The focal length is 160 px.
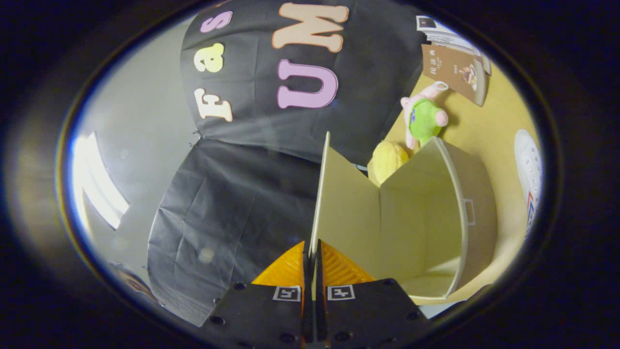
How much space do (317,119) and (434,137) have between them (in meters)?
0.720

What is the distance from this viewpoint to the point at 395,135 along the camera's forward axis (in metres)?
0.600

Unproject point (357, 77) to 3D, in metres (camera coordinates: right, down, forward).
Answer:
(0.196, -0.534, 0.555)

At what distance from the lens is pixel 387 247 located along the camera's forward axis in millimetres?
270

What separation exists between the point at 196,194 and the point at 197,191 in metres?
0.024

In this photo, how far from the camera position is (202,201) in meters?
0.789

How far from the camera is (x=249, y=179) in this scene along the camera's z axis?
914 mm

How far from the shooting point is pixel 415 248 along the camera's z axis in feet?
0.922

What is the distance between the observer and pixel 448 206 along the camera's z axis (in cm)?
26.2

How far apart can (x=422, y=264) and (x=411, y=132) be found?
404 millimetres

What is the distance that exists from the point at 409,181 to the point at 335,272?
303 millimetres

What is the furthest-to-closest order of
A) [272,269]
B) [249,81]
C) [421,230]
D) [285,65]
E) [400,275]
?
1. [249,81]
2. [285,65]
3. [421,230]
4. [400,275]
5. [272,269]

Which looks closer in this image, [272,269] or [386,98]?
[272,269]

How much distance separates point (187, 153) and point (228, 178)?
1.996 ft

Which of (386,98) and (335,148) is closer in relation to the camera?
(386,98)

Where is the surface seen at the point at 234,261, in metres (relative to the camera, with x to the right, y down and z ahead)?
(-0.407, 0.473, 0.637)

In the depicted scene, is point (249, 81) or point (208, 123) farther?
point (208, 123)

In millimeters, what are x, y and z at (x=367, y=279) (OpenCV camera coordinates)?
(33, 69, 74)

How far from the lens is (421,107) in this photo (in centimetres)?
29.3

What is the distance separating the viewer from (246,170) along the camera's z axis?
0.948 metres

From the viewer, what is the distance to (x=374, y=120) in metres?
0.733

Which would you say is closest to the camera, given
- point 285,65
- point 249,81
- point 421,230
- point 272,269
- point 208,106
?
point 272,269

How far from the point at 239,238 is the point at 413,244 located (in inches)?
30.33
